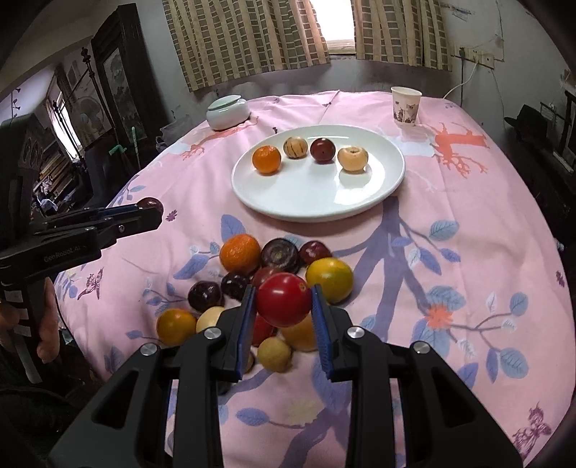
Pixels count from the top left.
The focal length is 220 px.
<question>Is the surface at (207, 260) nearer the camera than the surface at (450, 321), or is it the reverse?
(A) the surface at (450, 321) (B) the surface at (207, 260)</question>
<answer>A</answer>
<question>Which is nearer in depth, the surface at (99, 266) or the surface at (276, 386)?
(A) the surface at (99, 266) (B) the surface at (276, 386)</question>
<answer>B</answer>
<question>Work out how far the surface at (295, 299) is from the camera's viewpoint.
(A) 0.07 metres (B) 0.04 metres (C) 0.11 metres</question>
<answer>C</answer>
